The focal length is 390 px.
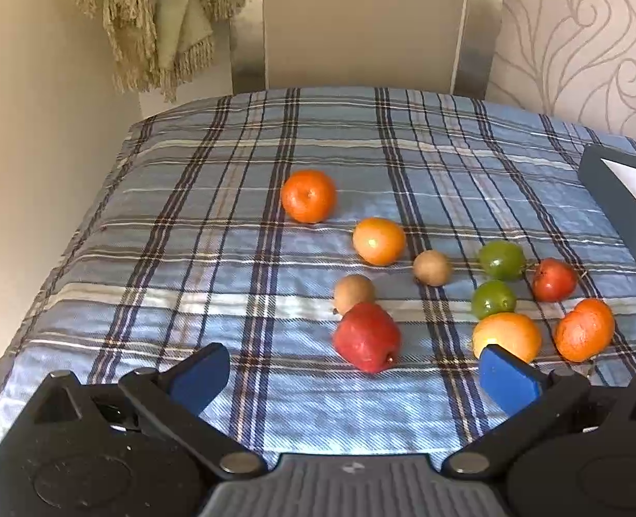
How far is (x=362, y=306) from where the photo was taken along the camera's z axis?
0.19 m

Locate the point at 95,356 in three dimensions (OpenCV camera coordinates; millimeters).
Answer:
(-130, 56, 192)

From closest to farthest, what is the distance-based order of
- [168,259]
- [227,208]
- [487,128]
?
[168,259] → [227,208] → [487,128]

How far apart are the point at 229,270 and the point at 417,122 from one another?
287 millimetres

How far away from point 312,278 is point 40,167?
1.209ft

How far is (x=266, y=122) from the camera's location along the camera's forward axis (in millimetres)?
417

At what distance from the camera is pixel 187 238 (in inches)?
10.70

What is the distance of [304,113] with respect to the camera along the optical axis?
42.0 centimetres

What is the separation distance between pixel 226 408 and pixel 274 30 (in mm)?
506

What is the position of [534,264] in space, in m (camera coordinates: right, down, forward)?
(0.157, 0.005, 0.251)

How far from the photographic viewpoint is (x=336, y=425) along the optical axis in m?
0.17

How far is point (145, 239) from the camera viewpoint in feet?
0.89

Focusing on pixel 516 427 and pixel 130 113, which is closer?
pixel 516 427

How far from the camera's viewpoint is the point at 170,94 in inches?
17.42

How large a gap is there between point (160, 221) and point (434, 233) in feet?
0.69

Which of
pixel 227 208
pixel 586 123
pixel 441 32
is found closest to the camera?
pixel 227 208

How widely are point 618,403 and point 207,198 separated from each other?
306 mm

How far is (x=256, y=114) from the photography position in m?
0.43

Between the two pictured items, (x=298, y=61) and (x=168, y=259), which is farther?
(x=298, y=61)

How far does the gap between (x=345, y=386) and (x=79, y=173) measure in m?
0.45

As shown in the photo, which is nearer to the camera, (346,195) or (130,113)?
(346,195)

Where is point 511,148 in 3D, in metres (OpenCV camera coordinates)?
(0.221, -0.128, 0.393)

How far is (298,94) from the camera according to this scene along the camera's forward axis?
431 millimetres
